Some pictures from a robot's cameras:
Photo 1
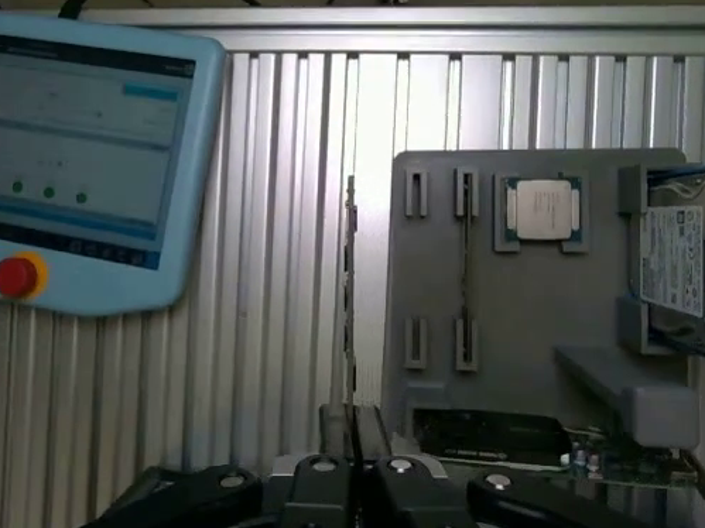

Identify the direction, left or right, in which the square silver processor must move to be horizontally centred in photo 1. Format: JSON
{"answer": "left"}

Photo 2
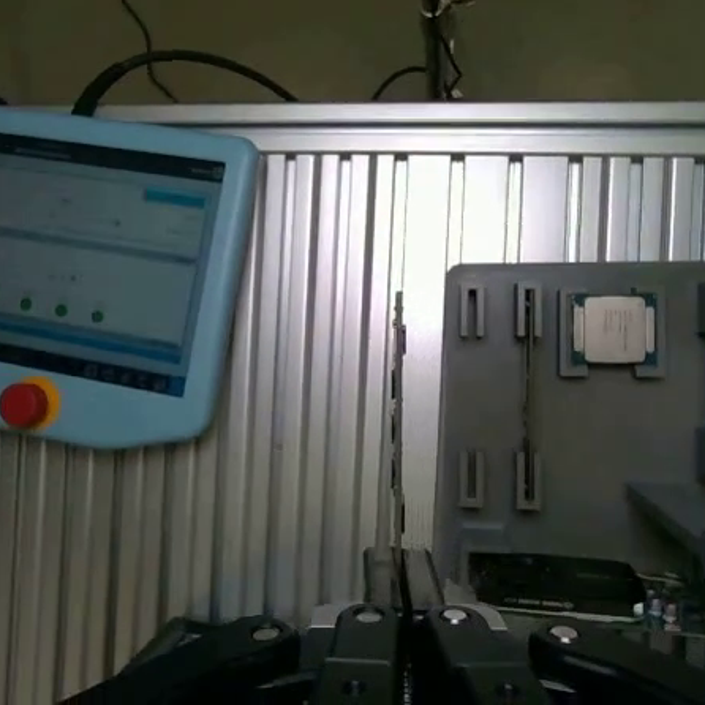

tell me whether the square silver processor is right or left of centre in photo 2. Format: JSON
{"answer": "right"}

